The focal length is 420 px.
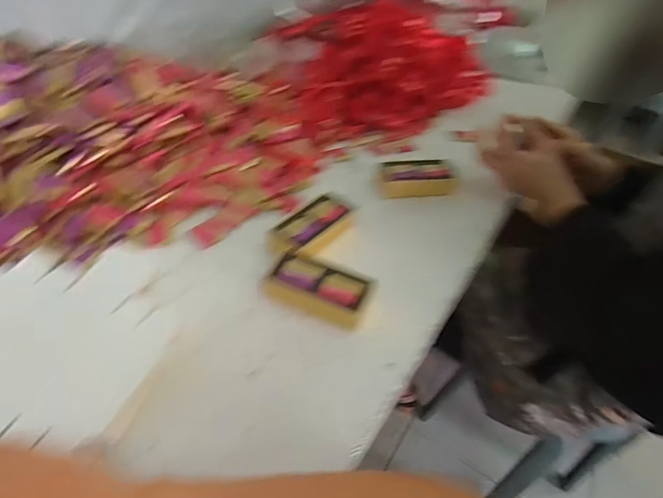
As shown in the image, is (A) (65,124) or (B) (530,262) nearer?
(A) (65,124)

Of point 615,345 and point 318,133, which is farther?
point 615,345

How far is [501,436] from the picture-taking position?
107.8cm

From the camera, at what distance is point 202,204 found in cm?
57.6

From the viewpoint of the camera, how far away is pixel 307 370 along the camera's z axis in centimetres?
42.2

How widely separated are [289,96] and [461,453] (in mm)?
987

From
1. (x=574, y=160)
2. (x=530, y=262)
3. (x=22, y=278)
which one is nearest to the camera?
(x=22, y=278)

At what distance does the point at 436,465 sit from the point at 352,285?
876 millimetres

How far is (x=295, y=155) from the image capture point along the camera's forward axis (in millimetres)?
673

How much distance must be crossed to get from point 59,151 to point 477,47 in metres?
0.937

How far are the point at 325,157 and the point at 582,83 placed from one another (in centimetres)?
209.5

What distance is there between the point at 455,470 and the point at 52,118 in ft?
3.828

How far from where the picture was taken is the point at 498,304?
2.210 feet

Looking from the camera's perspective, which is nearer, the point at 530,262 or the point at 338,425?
the point at 338,425

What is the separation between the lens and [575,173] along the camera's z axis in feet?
2.712

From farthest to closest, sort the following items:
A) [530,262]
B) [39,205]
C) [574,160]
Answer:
[574,160] → [530,262] → [39,205]

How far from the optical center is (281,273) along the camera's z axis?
18.78 inches

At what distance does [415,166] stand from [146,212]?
39.7 centimetres

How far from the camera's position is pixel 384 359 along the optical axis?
0.445 metres

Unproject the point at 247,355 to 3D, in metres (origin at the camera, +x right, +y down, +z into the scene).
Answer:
(-0.085, 0.107, 0.426)

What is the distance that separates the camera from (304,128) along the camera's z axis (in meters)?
0.738

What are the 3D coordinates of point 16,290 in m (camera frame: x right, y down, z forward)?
(-0.300, 0.040, 0.404)

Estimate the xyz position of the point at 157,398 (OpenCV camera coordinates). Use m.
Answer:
(-0.157, 0.135, 0.383)
